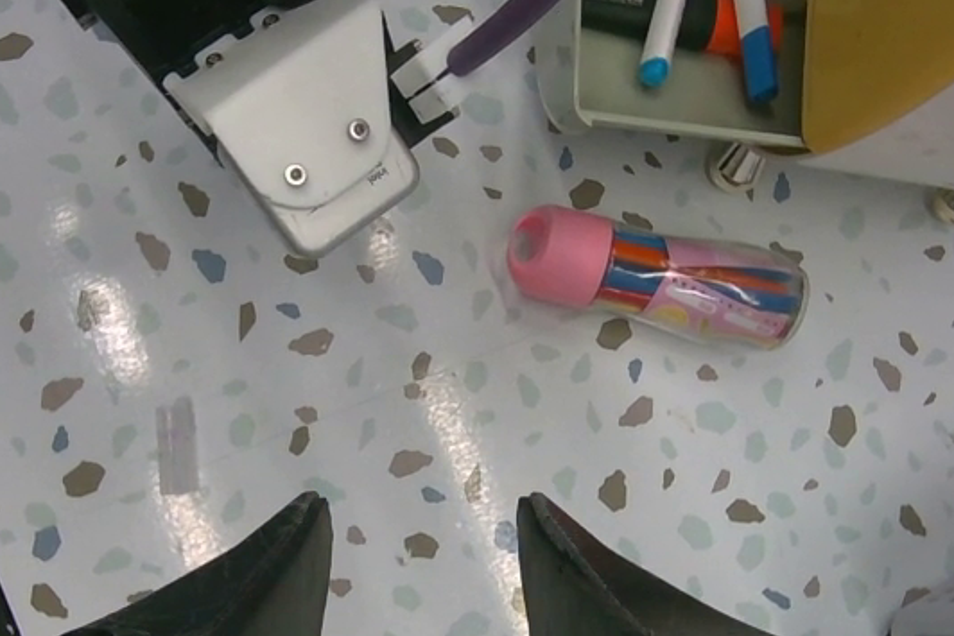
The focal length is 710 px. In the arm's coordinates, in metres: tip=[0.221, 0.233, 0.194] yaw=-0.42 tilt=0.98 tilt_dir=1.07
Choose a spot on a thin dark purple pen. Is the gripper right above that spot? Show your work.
Thin dark purple pen: at (508, 22)
Spot straight below the gripper: (379, 500)
Offset right in the picture ≈ 0.017 m
Offset up in the picture ≈ 0.103 m
Picture right, in the arm's axes = (cos(yaw), sin(yaw)) = (cos(-0.42), sin(-0.42)) = (0.913, -0.408)
Picture up, in the arm's axes = (-sin(yaw), cos(yaw)) = (0.408, 0.913)
Move = offset right × picture right + offset up × picture up = 0.017 × (0.913, -0.408) + 0.103 × (0.408, 0.913) = (0.058, 0.087) m
New position = tip + move = (0.221, 0.233) + (0.058, 0.087) = (0.279, 0.320) m
Length of the move = √(0.058² + 0.087²) = 0.105 m
Lined up (within 0.02 m)? 0.105 ≥ 0.02, so no
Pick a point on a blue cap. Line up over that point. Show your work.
Blue cap: at (759, 61)
Spot straight below the gripper: (379, 500)
Offset right in the picture ≈ 0.164 m
Offset up in the picture ≈ 0.194 m
Picture right, in the arm's axes = (cos(yaw), sin(yaw)) = (cos(-0.42), sin(-0.42)) = (0.913, -0.408)
Picture up, in the arm's axes = (-sin(yaw), cos(yaw)) = (0.408, 0.913)
Move = offset right × picture right + offset up × picture up = 0.164 × (0.913, -0.408) + 0.194 × (0.408, 0.913) = (0.229, 0.110) m
New position = tip + move = (0.221, 0.233) + (0.229, 0.110) = (0.450, 0.343) m
Length of the move = √(0.229² + 0.110²) = 0.254 m
Lined up before moving (within 0.02 m)? 0.254 ≥ 0.02, so no
